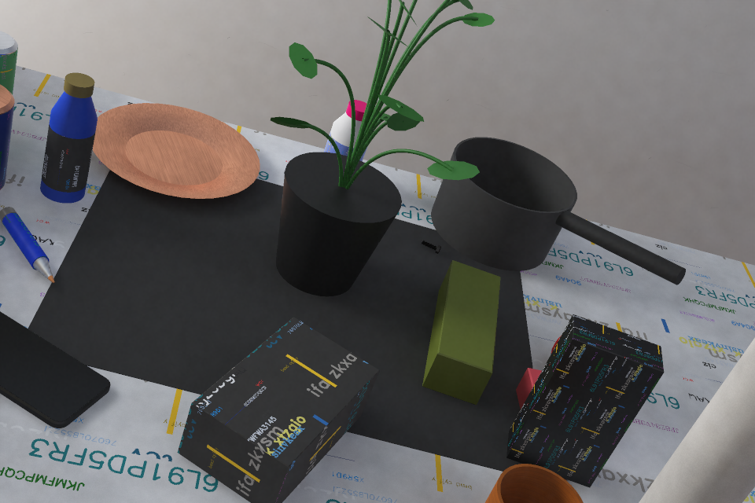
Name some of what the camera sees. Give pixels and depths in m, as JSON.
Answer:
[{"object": "plate", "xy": [175, 151], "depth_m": 1.259}, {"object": "box", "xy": [277, 413], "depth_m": 0.866}]

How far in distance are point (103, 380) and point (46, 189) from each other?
0.967 ft

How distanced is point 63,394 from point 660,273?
680mm

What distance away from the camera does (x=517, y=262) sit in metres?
1.28

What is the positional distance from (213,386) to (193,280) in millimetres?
231

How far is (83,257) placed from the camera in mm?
1051

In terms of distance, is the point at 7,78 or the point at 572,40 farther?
the point at 572,40

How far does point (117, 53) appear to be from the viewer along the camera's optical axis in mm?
1567

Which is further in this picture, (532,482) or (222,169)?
(222,169)

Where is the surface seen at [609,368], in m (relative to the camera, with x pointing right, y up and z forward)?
(0.213, -0.108, 0.924)

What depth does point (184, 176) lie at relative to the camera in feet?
4.00

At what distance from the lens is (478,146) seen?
1350mm

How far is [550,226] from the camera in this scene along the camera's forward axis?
4.121 feet

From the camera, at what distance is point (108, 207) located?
44.56 inches

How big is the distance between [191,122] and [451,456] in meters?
0.59

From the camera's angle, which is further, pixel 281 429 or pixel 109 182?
pixel 109 182

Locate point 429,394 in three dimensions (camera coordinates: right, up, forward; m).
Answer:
(0.054, -0.149, 1.046)

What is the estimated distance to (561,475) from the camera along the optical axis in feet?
3.29
